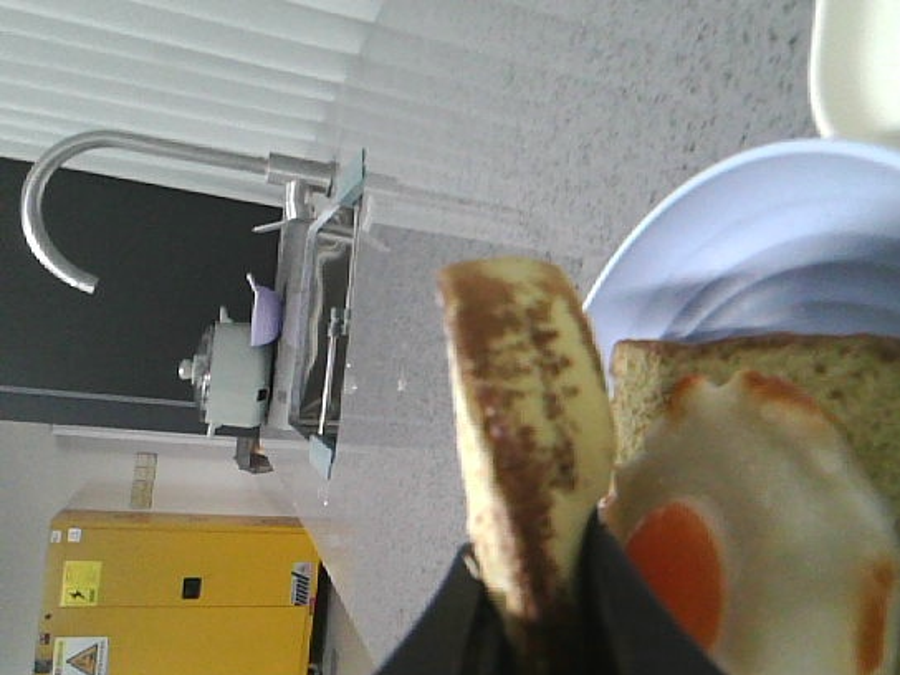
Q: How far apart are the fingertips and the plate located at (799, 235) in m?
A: 0.127 m
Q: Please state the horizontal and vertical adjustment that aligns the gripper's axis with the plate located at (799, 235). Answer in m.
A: right by 0.064 m and up by 0.033 m
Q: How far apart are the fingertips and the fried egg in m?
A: 0.066 m
